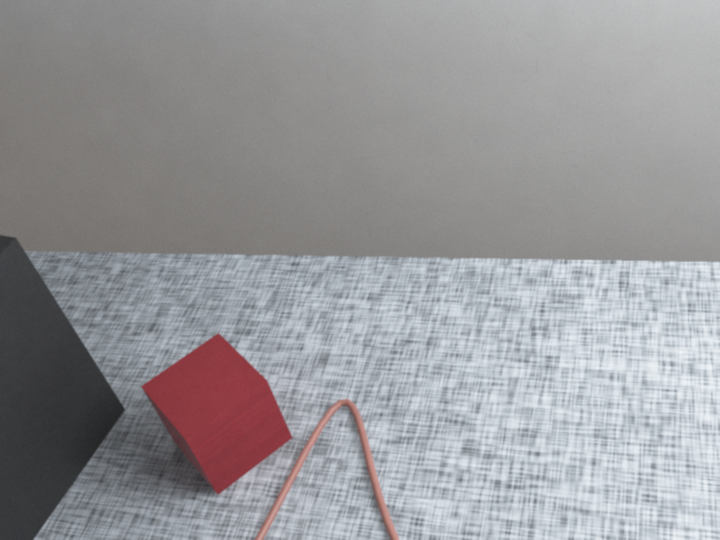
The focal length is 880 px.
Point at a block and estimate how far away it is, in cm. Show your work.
Pixel: (219, 411)
Edges: (181, 358), (259, 463)
Size in pixels = sqrt((259 - 181)**2 + (463 - 358)**2) = 131 px
Real size ~ 6.1 cm
Depth = focal length * real size / size in pixels = 880 * 6.1 / 131 = 41.0 cm
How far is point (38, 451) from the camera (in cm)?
40.3
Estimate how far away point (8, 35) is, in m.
0.720
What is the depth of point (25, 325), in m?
0.387
